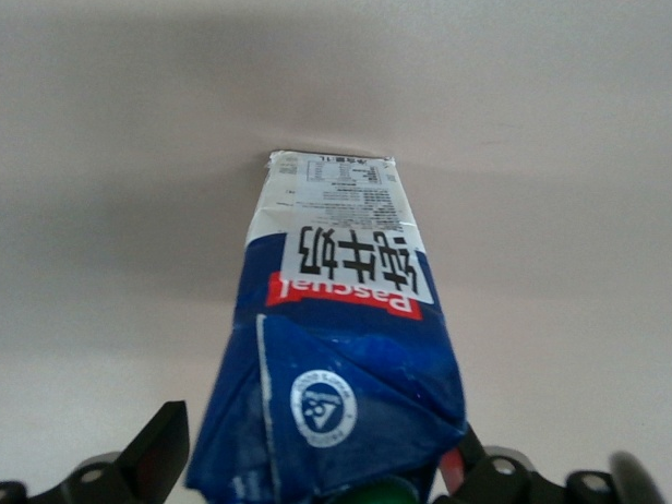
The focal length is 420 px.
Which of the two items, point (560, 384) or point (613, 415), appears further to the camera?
point (613, 415)

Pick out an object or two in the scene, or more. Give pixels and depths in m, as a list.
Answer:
- milk (337, 349): 0.114 m

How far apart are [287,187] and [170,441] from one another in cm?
12.3

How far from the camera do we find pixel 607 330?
13.04 inches

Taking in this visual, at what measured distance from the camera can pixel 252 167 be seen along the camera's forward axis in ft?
0.835

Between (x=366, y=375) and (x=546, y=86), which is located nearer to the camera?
(x=366, y=375)

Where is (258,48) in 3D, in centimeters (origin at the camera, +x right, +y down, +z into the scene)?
(-4.1, -10.7, 22.1)

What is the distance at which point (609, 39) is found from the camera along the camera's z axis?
0.223 metres

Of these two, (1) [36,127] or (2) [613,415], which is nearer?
(1) [36,127]

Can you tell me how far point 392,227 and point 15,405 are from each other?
0.371 m

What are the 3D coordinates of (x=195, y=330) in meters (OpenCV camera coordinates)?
(-0.106, 0.059, 0.319)

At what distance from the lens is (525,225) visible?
0.920 feet

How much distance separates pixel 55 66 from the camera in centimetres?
22.3

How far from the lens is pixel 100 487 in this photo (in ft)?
0.324

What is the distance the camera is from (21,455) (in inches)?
15.37

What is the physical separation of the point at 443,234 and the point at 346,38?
13.5cm

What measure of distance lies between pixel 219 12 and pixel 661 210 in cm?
29.8

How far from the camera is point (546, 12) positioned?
0.216 meters
